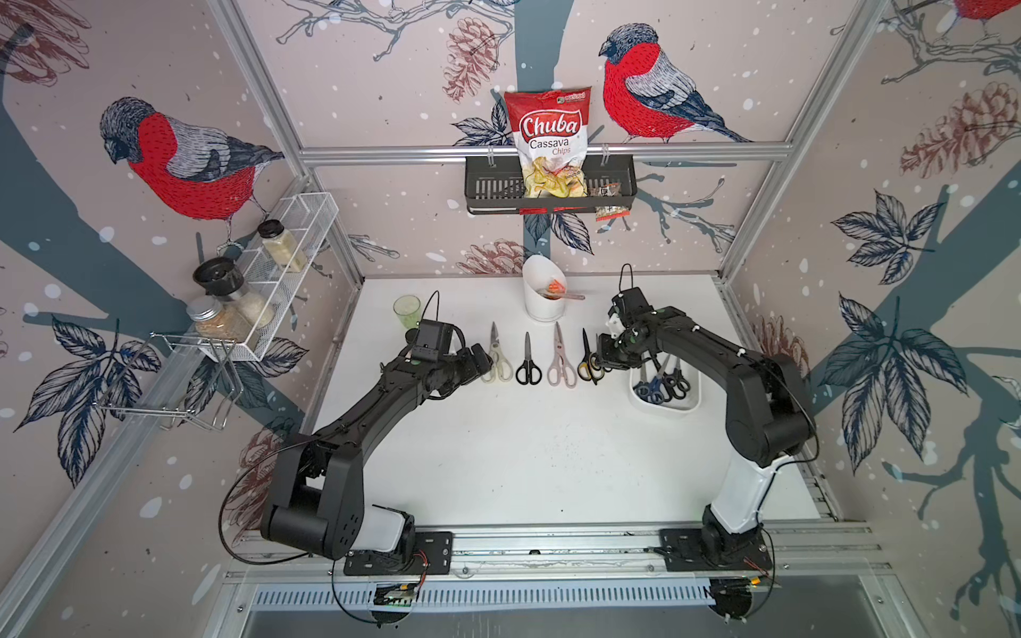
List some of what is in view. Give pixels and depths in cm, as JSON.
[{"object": "pink kitchen scissors", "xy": [562, 373], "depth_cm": 100.3}, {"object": "small black scissors", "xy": [529, 373], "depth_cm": 100.2}, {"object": "orange utensil in cup", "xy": [555, 291], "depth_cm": 108.6}, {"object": "small snack packet", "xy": [604, 213], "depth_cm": 91.0}, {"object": "blue handled scissors", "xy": [650, 391], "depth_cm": 94.8}, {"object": "white utensil holder cup", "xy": [545, 286], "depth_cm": 111.1}]
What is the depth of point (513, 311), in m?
1.139
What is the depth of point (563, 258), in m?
1.244
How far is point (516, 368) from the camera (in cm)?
101.7
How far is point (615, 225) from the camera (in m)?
1.164
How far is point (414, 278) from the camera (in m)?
1.265
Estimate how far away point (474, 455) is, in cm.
87.3
